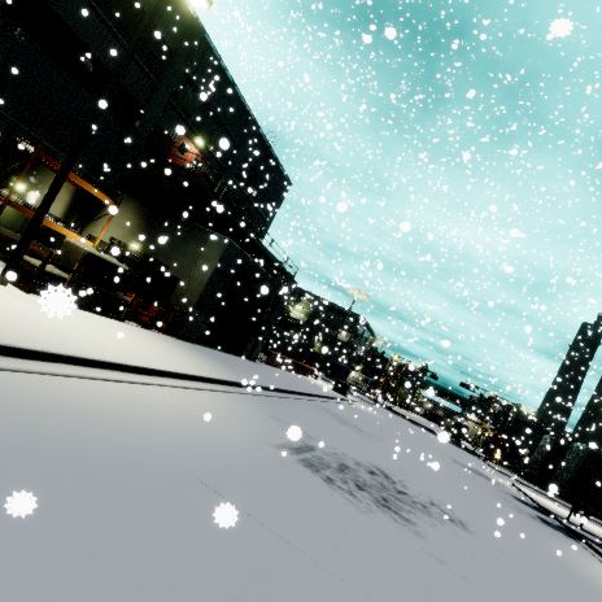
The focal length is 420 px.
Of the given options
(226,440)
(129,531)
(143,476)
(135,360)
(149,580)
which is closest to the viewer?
(149,580)

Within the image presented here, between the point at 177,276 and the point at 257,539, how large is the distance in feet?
50.8

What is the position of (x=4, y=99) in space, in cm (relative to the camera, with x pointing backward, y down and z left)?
(-1629, -768, 1137)

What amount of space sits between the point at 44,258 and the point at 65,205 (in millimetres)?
10495

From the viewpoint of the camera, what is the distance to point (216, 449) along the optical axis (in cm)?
718

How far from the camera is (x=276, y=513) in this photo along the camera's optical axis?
579cm

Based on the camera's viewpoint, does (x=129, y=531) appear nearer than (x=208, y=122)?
Yes

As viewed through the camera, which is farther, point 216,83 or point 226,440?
point 216,83

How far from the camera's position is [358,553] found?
230 inches

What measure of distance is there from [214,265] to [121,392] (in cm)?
1103

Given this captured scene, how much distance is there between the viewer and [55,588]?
2.76 meters

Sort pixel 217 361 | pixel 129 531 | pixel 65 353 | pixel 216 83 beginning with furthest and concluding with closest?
pixel 216 83 > pixel 217 361 > pixel 65 353 > pixel 129 531

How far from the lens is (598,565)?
1608cm

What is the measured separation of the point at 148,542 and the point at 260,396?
38.7 feet

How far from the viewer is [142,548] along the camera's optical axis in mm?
3620

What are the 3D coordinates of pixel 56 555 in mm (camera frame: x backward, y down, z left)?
(-3049, 1943, 1861)

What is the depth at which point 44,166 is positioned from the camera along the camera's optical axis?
721 inches

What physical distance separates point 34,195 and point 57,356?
48.4ft

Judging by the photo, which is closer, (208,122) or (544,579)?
(544,579)

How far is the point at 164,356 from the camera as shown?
39.8 feet

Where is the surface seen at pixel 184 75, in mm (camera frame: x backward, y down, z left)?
(-23307, -12205, 6358)

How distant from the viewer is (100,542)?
11.2 feet

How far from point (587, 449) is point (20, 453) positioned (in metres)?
25.0
